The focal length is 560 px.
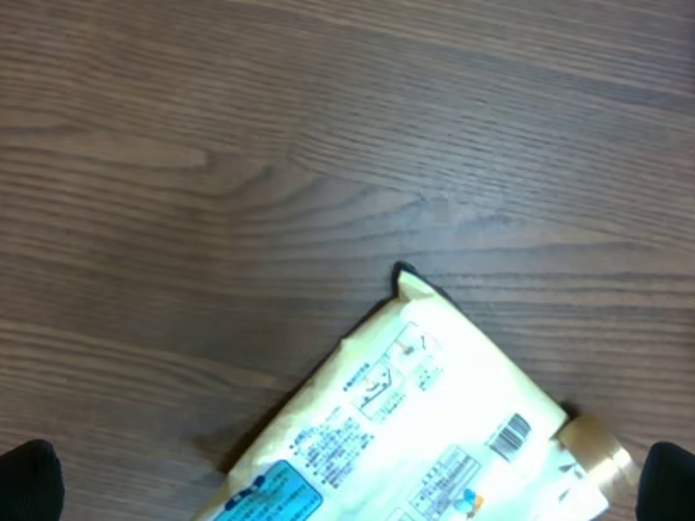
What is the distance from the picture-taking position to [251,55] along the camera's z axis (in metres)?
0.330

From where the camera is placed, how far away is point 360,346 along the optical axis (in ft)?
1.073

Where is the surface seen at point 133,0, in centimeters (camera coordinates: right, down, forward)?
(-12.5, -15.2, 32.5)

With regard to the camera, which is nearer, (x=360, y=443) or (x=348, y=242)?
(x=360, y=443)

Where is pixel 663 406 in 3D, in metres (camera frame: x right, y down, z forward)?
(0.202, 0.093, 0.351)

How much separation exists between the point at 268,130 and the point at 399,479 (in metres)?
0.215

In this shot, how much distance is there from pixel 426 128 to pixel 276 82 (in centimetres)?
9.3

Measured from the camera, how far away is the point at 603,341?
0.347 meters

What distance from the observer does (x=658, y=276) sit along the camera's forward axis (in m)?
0.347

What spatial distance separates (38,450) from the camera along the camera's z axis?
0.086 m

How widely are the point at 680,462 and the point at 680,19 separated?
1.139 feet

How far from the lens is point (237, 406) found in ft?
1.109

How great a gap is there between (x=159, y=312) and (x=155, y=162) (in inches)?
3.54

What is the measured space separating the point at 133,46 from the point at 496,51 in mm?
216

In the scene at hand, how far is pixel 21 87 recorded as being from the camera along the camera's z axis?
1.063 feet

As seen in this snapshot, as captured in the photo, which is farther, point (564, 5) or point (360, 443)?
point (564, 5)

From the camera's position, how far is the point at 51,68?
32.5 cm

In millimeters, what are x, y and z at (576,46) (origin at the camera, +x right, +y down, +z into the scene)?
(138, -129, 339)

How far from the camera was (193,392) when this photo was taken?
0.337m

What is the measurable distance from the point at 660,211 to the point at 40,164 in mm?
378

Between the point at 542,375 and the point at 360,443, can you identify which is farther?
the point at 542,375
